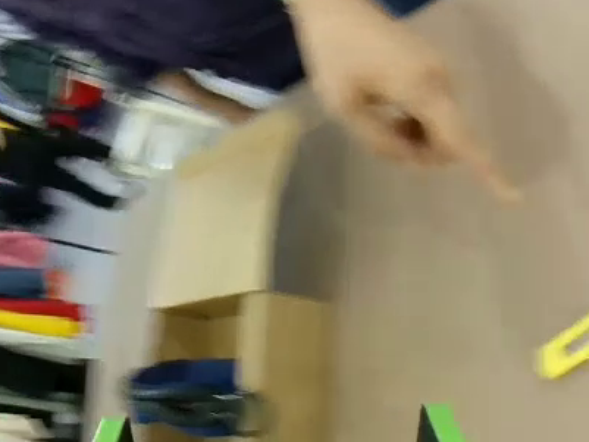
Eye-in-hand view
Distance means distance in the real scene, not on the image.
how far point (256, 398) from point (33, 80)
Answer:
397.6 cm.
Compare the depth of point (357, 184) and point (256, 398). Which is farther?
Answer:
Point (357, 184).
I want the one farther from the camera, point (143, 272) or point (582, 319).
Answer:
Point (143, 272).
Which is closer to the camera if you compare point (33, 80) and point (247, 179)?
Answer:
Point (247, 179).
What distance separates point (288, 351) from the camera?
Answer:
47.4 cm.
